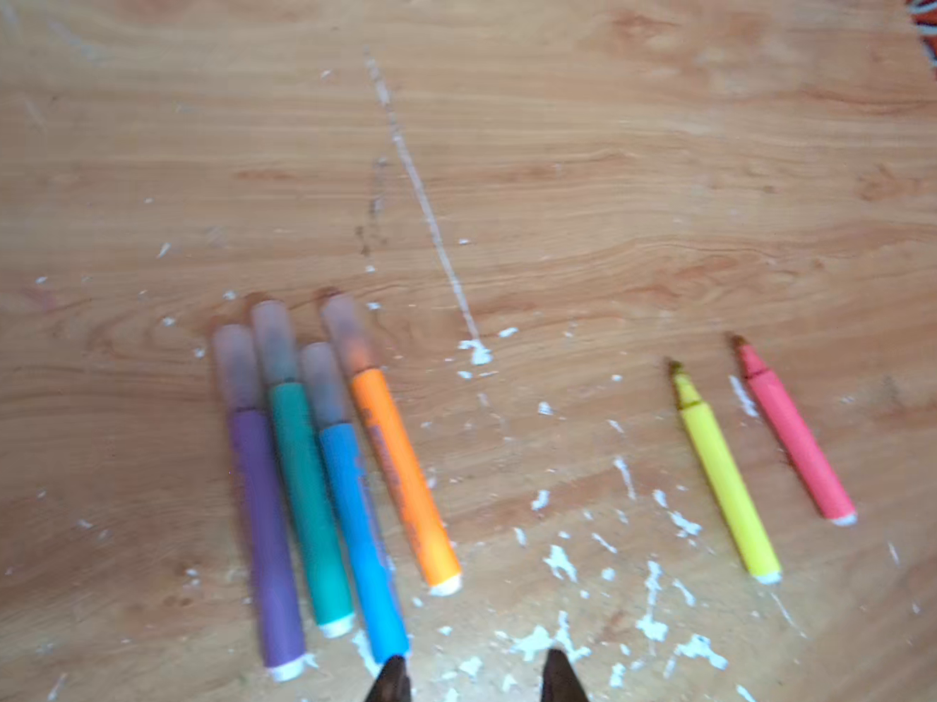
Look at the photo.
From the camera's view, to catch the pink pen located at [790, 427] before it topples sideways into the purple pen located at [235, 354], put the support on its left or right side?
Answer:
left
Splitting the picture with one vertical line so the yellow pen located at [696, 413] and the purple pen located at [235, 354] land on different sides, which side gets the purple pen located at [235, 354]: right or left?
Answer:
left
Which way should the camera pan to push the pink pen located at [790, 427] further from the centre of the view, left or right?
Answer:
left
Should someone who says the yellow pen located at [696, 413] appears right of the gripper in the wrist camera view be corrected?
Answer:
no
